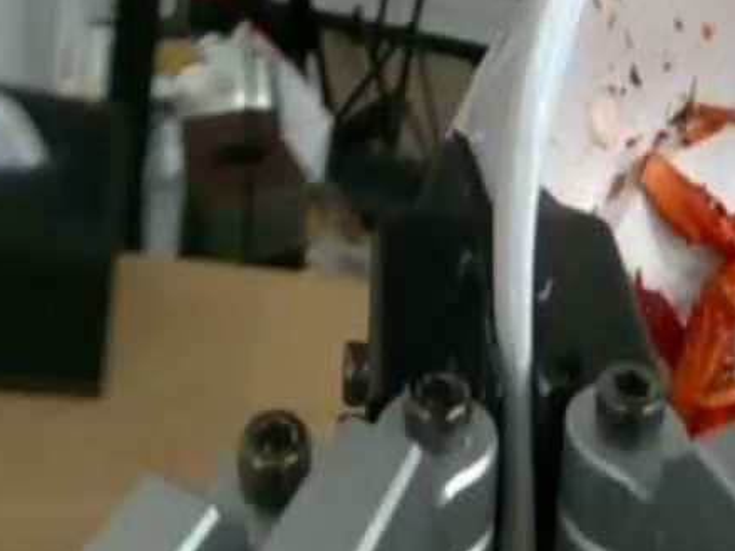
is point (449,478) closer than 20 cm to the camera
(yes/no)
Yes.
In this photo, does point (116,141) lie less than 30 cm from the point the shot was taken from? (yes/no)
No.
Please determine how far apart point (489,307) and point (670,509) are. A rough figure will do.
4 cm.
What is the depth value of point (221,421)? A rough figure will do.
55 cm.
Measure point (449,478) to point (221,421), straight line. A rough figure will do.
46 cm.
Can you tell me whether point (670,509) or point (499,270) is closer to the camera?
Point (670,509).
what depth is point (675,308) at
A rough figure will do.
21 cm.
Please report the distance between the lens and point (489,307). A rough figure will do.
12 cm.
